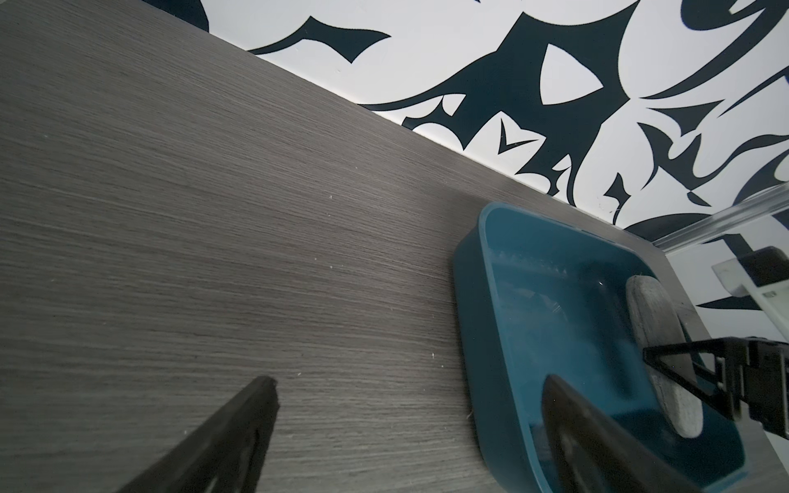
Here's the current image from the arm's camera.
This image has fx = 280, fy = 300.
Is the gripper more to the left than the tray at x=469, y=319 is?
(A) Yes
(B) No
(A) Yes
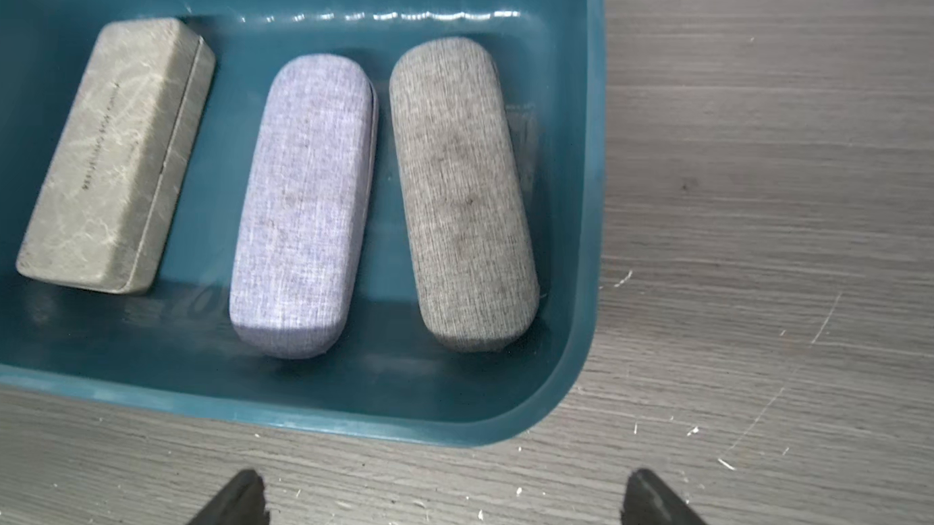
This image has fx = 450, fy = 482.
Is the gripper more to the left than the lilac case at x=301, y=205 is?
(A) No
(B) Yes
(A) No
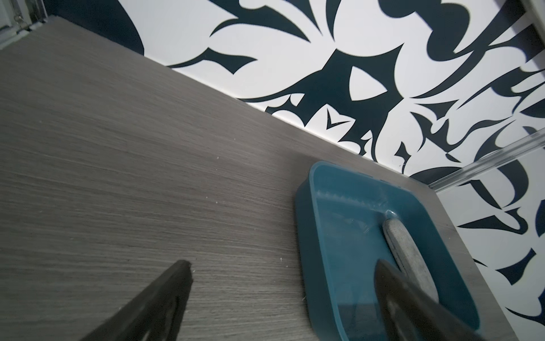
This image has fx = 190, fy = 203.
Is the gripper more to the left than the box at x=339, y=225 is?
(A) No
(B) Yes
(B) Yes
